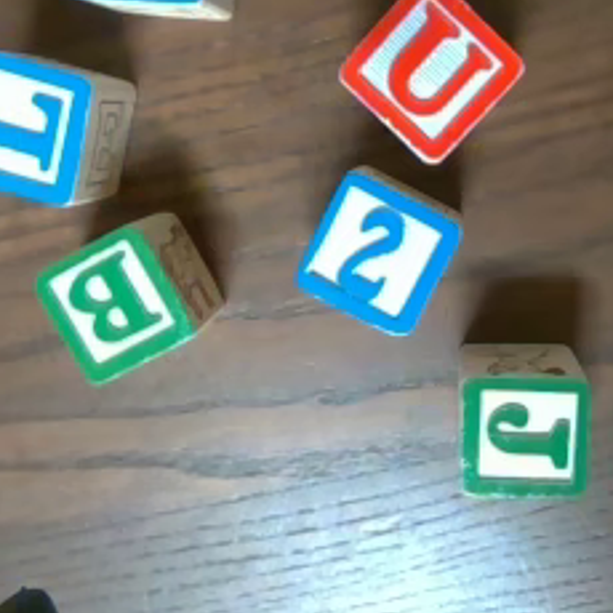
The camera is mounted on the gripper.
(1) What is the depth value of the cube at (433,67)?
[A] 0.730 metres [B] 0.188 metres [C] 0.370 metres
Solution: [B]
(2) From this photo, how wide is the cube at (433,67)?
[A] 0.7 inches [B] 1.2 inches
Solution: [B]
